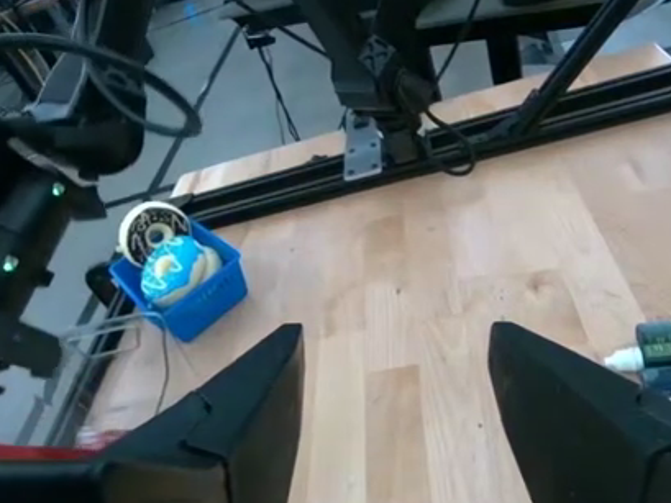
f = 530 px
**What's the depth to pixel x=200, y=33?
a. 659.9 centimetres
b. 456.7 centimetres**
b. 456.7 centimetres

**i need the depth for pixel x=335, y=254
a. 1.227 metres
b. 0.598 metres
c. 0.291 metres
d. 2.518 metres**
b. 0.598 metres

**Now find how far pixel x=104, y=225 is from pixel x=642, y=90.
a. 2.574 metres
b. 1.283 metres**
a. 2.574 metres

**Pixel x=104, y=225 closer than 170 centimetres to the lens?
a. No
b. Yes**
a. No

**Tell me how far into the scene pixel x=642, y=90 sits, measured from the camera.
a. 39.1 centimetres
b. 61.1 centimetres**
b. 61.1 centimetres

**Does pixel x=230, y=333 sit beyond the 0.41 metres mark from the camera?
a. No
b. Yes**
b. Yes

